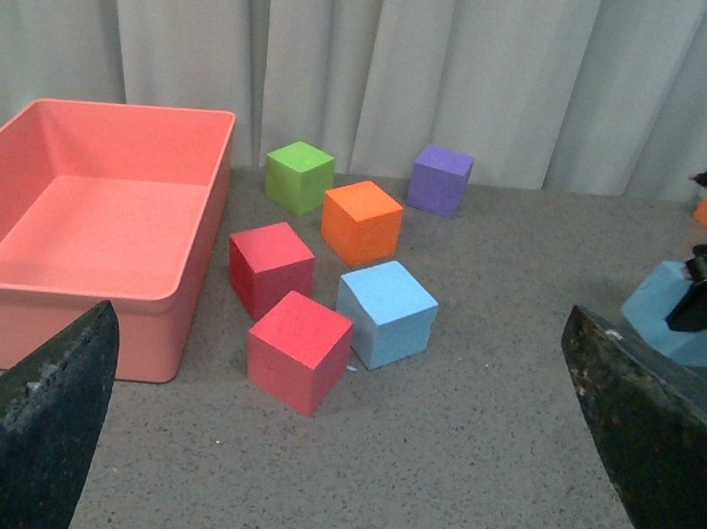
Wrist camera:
Side to side, the width of the purple cube is about 0.06 m.
Relative to the camera, the purple cube sits at a depth of 0.63 m.
